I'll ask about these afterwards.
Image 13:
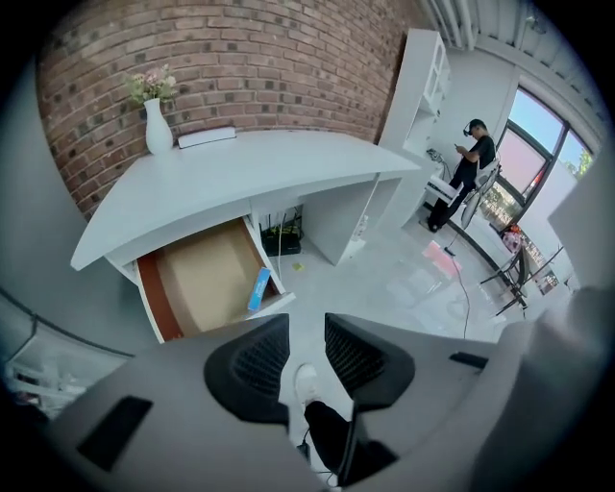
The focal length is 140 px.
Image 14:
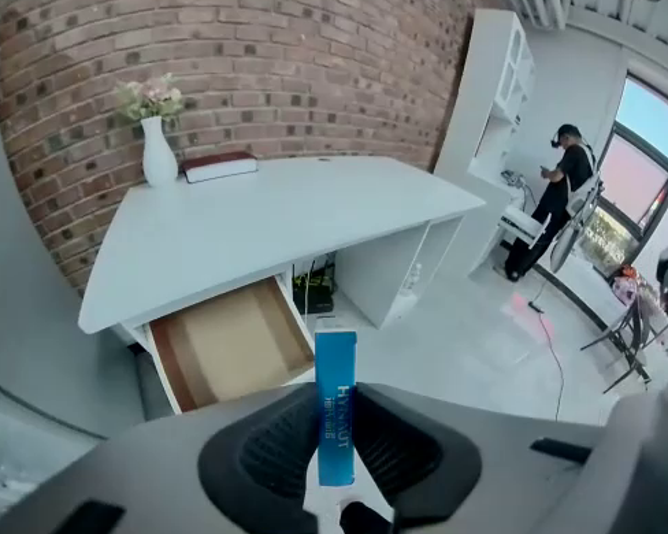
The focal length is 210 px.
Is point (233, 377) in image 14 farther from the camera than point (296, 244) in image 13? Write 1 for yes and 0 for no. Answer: 0
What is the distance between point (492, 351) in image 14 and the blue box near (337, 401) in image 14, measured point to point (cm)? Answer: 156.7
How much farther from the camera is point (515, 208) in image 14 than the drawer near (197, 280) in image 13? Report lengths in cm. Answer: 102.4
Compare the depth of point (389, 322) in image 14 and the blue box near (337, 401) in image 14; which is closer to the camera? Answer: blue box near (337, 401) in image 14
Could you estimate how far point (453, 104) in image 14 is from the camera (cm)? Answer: 134.7
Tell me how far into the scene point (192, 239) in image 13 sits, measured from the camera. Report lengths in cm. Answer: 39.7
